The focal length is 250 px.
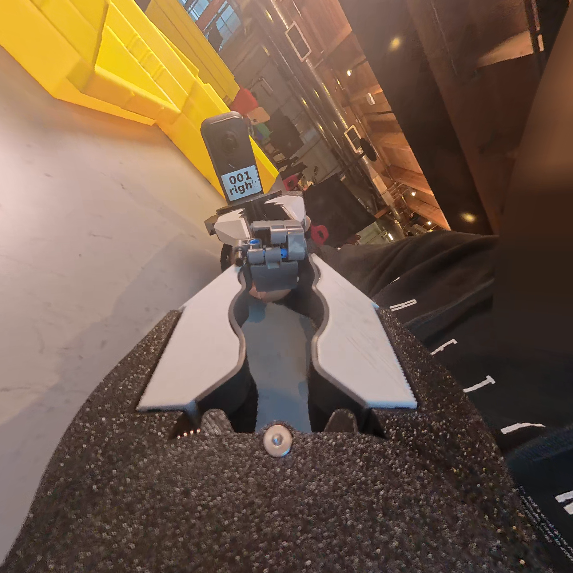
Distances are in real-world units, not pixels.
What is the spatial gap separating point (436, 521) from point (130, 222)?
26.2 cm

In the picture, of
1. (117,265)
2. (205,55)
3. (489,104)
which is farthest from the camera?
(489,104)

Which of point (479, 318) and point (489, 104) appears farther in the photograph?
point (489, 104)

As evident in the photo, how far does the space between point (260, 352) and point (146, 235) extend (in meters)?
0.159

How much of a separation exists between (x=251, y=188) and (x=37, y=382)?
243mm

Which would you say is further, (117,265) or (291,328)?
(291,328)

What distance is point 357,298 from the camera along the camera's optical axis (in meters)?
0.101

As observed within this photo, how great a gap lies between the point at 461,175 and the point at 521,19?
1741mm

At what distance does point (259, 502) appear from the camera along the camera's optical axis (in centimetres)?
4.4

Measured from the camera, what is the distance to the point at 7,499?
8.4cm

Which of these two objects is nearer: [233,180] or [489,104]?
[233,180]

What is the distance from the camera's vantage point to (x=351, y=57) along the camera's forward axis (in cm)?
439.7

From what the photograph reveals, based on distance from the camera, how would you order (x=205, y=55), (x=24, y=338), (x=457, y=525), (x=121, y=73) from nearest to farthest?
(x=457, y=525)
(x=24, y=338)
(x=121, y=73)
(x=205, y=55)

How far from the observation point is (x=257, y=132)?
360.7cm

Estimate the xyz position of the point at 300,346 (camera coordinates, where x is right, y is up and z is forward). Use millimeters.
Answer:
(20, -86, 356)

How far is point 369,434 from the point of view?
0.219 ft

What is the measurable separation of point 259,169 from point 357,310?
429 mm

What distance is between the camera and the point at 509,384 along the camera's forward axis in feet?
0.707

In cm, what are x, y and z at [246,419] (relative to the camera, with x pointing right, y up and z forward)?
(-3.1, -10.0, 18.9)

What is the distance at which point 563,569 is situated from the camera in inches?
5.94

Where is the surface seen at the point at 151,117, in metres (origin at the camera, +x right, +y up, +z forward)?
(-0.192, 0.240, 0.347)

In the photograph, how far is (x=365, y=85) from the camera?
469.7 centimetres

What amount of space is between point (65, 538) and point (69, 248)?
6.64 inches
